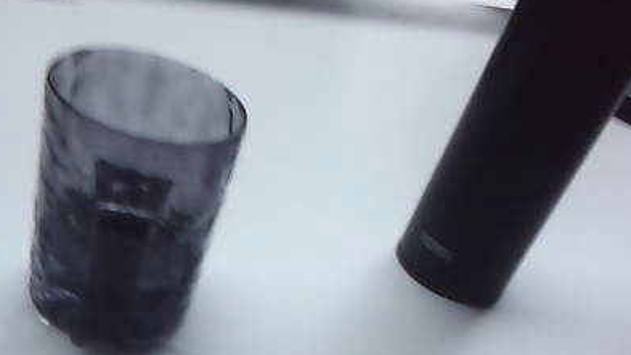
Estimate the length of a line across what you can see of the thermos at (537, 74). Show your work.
True span ≈ 6.3 cm
Opposite edges: (495, 49), (609, 118)
Span in the image = √((609 − 495)² + (118 − 49)²) = 133 px
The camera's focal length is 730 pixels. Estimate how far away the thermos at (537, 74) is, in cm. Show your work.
Distance from the camera = focal length × true span / span in the image = 730 × 6.3 / 133 = 34.6 cm
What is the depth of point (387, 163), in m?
0.52
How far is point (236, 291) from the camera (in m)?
0.36
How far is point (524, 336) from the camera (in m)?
0.39
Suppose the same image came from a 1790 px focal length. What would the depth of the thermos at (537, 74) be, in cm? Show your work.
Distance from the camera = focal length × true span / span in the image = 1790 × 6.3 / 133 = 84.8 cm
